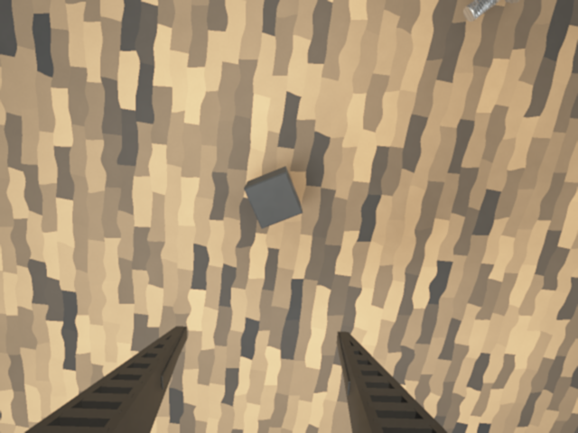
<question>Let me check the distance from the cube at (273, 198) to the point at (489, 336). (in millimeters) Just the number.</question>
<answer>175</answer>
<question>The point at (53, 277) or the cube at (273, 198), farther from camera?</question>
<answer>point at (53, 277)</answer>
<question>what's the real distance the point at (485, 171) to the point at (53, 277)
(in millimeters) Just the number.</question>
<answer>266</answer>
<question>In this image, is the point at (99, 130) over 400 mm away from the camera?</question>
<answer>No.</answer>
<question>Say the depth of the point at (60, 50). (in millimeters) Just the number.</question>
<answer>182</answer>
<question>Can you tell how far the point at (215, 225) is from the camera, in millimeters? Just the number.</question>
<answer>208</answer>
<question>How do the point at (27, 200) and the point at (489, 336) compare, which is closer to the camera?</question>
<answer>point at (27, 200)</answer>
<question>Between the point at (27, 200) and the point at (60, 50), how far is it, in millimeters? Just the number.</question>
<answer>86</answer>
